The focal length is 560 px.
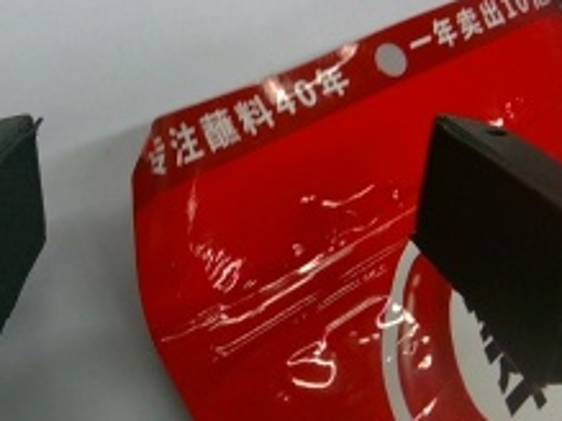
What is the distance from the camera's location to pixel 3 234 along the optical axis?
7.9 centimetres

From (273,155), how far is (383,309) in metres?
0.04

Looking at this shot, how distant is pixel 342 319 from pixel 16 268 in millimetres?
61

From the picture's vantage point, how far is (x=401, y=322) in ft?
0.39

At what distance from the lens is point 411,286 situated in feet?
0.40

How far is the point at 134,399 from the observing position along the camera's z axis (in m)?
0.10

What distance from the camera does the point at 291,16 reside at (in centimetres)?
14.8

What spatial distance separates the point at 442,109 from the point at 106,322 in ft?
0.30

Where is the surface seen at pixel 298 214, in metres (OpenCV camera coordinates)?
(0.003, 0.001, 0.114)

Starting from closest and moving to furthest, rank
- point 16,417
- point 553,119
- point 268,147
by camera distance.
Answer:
1. point 16,417
2. point 268,147
3. point 553,119

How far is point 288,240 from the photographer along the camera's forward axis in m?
0.11

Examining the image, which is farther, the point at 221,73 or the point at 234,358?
the point at 221,73

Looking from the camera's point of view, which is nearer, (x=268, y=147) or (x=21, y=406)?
(x=21, y=406)

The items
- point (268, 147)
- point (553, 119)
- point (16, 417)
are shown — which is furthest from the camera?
point (553, 119)

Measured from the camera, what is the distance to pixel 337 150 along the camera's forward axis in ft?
0.40

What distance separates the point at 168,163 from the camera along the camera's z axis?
0.337 feet

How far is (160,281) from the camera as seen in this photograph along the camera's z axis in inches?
4.00

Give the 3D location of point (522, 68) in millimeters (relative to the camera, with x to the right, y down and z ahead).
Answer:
(61, -37, 152)

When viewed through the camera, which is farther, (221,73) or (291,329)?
(221,73)

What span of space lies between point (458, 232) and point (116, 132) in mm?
70

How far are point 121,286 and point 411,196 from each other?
2.53 inches

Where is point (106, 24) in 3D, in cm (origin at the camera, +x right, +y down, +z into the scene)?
(-4.1, -4.4, 12.5)

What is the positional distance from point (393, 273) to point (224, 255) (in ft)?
0.12
